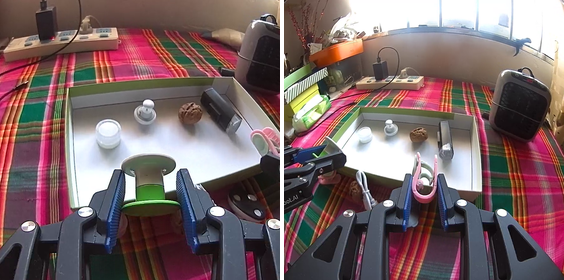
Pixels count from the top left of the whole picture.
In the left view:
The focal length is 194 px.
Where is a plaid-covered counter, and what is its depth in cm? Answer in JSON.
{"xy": [24, 132], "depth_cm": 20.1}
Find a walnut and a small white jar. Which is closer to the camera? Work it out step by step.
Walnut: pixel (191, 113), depth ~ 22.4 cm
Small white jar: pixel (108, 134), depth ~ 19.3 cm
Depths: 19.3 < 22.4
Closer: small white jar
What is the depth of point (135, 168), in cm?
11.1
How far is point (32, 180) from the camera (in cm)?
16.3
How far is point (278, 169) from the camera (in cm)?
12.6
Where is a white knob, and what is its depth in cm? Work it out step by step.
Pixel: (145, 113)
Edge pixels: (134, 115), (154, 110)
Span in pixels = sqrt((154 - 134)**2 + (115 - 110)**2) = 21 px
Actual span ~ 2.4 cm
Distance = focal length * actual span / span in pixels = 194 * 2.4 / 21 = 22.2 cm
